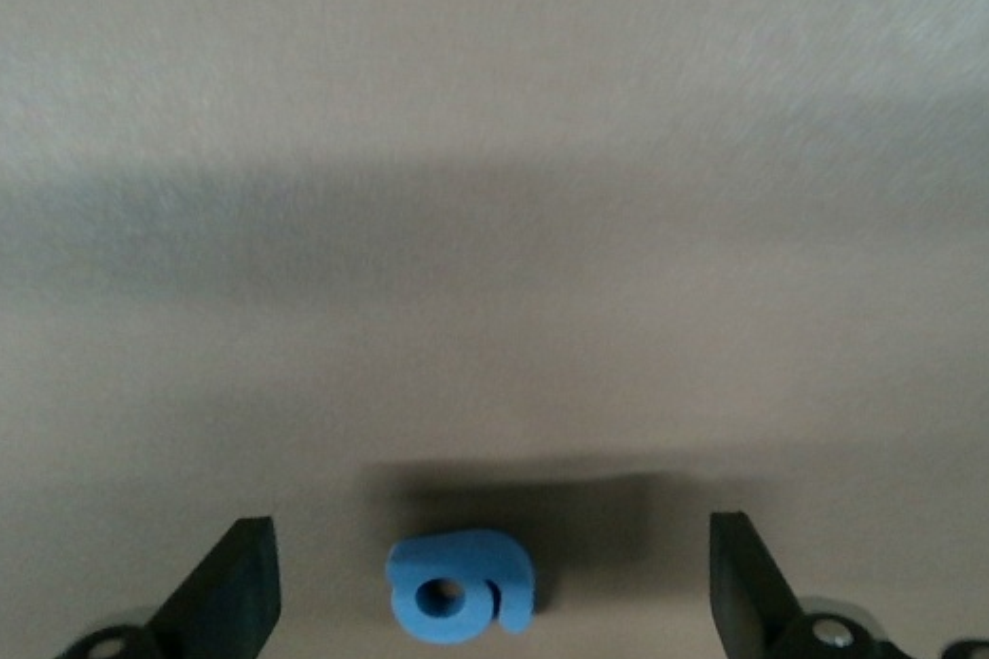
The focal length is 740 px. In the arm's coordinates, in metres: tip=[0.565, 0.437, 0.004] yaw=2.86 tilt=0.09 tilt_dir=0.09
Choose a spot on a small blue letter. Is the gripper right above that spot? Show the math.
Small blue letter: pixel (460, 587)
Spot straight below the gripper: (499, 509)
Error right in the picture: about -0.009 m
Error up in the picture: about -0.019 m
Picture right, in the arm's axes = (cos(yaw), sin(yaw)) = (cos(2.86), sin(2.86)) = (-0.961, 0.278)
Picture up, in the arm's axes = (-sin(yaw), cos(yaw)) = (-0.278, -0.961)
Move = error right * picture right + error up * picture up = -0.009 * (-0.961, 0.278) + (-0.019) * (-0.278, -0.961) = (0.014, 0.016) m
Target = tip + move = (0.565, 0.437) + (0.014, 0.016) = (0.579, 0.453) m
Length of the move = sqrt(0.014^2 + 0.016^2) = 0.021 m
Lined up (within 0.02 m)? 0.021 >= 0.02, so no
